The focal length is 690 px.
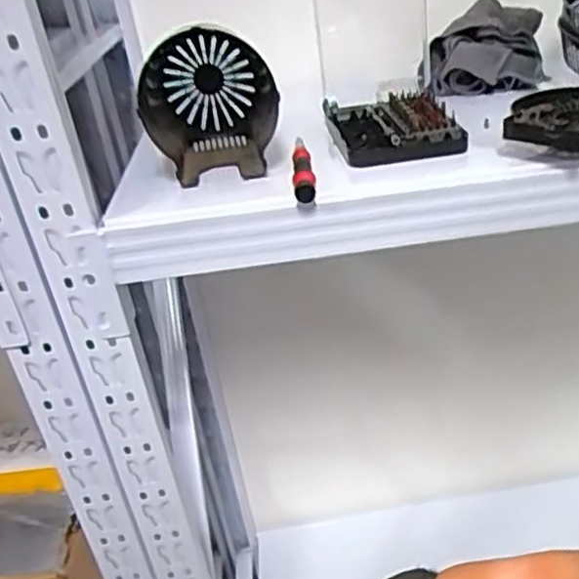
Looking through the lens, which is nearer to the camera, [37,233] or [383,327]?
[37,233]

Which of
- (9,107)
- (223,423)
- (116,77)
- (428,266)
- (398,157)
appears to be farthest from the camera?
(223,423)

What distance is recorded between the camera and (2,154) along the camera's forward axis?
0.547m

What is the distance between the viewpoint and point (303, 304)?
113.0 centimetres

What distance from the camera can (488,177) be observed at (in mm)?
573

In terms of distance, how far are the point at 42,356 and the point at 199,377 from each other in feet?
1.639

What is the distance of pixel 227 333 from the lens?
1.165 m

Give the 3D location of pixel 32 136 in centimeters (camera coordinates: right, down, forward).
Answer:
(-18.4, -11.0, 53.6)

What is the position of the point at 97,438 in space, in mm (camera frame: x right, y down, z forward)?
(-180, 143, 669)

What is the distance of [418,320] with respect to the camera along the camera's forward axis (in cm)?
113.3

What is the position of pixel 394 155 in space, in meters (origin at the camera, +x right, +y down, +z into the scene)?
(0.095, -0.117, 0.611)

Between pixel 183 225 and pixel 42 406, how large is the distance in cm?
22.7

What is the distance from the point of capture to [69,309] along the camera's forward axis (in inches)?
23.63

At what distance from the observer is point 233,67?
72.2 cm

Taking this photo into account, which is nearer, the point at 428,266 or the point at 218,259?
the point at 218,259

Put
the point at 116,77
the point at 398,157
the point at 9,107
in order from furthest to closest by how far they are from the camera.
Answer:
the point at 116,77 > the point at 398,157 > the point at 9,107

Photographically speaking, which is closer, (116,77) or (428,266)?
(116,77)

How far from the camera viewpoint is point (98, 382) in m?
0.636

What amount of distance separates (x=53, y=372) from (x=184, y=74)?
313 millimetres

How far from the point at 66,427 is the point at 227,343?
20.72 inches

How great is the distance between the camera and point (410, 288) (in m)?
1.098

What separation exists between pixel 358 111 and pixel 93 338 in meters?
0.351

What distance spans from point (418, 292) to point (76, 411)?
0.610 m
